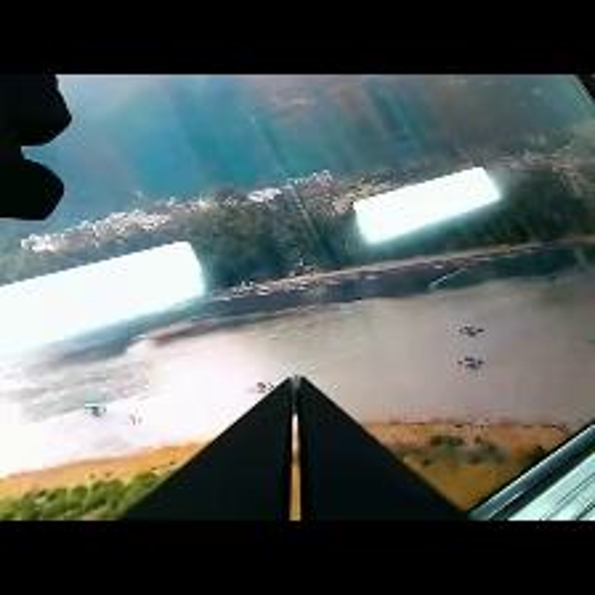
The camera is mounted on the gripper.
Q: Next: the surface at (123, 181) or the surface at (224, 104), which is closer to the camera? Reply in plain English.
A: Of the surface at (123, 181) and the surface at (224, 104), the shallower in depth is the surface at (123, 181).
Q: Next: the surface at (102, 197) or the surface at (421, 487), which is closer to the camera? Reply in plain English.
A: Of the surface at (102, 197) and the surface at (421, 487), the shallower in depth is the surface at (421, 487).
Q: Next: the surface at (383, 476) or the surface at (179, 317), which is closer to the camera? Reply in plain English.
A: Of the surface at (383, 476) and the surface at (179, 317), the shallower in depth is the surface at (383, 476).
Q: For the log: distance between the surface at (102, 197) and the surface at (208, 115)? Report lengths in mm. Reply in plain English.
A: distance from the surface at (102, 197) to the surface at (208, 115) is roughly 152 millimeters
